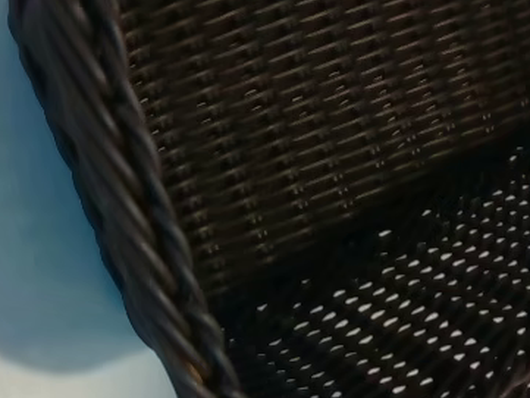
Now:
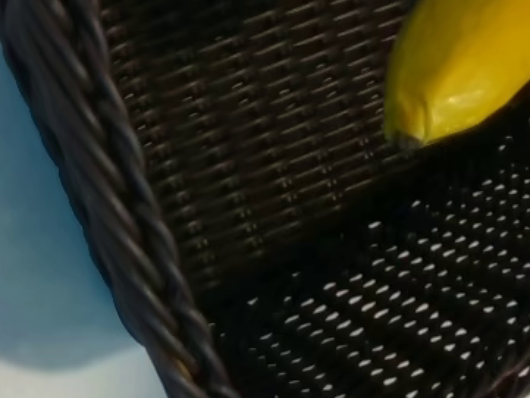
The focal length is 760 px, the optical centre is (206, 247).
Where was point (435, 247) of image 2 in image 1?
[445, 256]
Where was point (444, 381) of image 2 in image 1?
[453, 390]
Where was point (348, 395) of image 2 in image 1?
out of view
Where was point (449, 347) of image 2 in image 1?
[459, 356]
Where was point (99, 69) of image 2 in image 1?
[118, 74]
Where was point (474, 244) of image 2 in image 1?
[485, 254]
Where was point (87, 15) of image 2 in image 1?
[107, 21]
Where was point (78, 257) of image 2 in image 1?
[89, 260]
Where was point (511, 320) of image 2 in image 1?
[521, 331]
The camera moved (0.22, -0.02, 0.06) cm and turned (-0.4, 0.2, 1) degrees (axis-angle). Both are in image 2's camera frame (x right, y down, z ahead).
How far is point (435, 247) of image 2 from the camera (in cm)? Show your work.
In image 1: (445, 256)
Lens distortion: small
Without the rotation = (445, 256) rotated by (0.4, -0.2, -1) degrees = (442, 247)
Disparity in x = 442 - 435 = 7 px, too small to triangulate
Depth ≈ 22.2 cm
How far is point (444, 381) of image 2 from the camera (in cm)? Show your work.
In image 1: (453, 390)
Lens distortion: small
Without the rotation = (453, 390) rotated by (0.4, -0.2, -1) degrees = (452, 380)
Disparity in x = 452 - 444 = 8 px, too small to triangulate
Depth ≈ 18.2 cm
